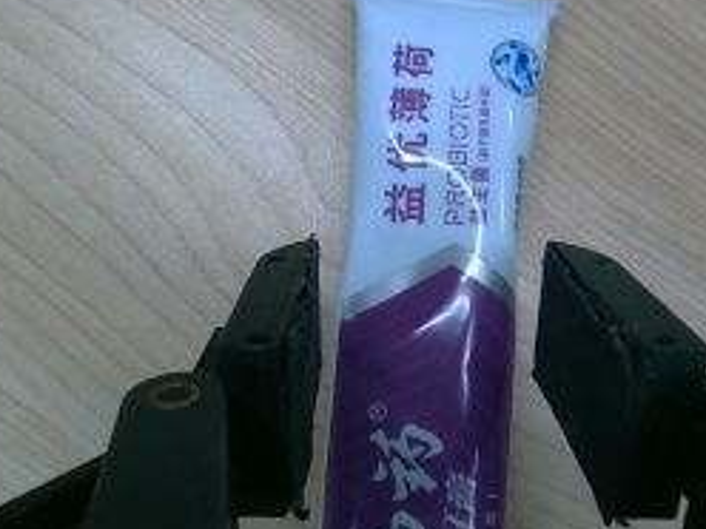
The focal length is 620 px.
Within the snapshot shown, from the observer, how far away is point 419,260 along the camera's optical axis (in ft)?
0.388

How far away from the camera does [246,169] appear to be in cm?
13.9

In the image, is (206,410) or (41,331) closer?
(206,410)

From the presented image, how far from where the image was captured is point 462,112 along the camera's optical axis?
0.122m

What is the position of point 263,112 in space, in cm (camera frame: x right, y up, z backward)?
(-2.0, 3.5, -14.0)

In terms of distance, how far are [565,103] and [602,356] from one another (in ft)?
0.265

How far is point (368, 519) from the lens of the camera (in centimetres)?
10.8

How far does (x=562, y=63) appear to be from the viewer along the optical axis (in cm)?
13.9

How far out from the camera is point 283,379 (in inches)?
2.86

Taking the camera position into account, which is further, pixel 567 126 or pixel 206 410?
pixel 567 126

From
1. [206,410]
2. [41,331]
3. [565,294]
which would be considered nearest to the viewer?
[206,410]

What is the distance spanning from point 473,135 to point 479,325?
3.7 cm

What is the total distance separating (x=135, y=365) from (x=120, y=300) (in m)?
0.014

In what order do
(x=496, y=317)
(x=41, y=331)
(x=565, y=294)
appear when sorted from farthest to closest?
(x=41, y=331)
(x=496, y=317)
(x=565, y=294)

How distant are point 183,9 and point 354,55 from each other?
0.042 metres

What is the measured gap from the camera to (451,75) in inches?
4.87

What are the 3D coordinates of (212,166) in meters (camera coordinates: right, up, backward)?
(-0.031, 0.022, -0.139)

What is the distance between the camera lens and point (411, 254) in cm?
11.9

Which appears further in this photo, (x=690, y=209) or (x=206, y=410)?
(x=690, y=209)

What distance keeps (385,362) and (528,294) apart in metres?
0.039

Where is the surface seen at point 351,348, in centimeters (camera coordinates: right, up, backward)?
(0.0, -1.6, -11.8)

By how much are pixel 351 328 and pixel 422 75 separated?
0.053m

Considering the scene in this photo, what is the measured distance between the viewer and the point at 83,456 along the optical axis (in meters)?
0.132
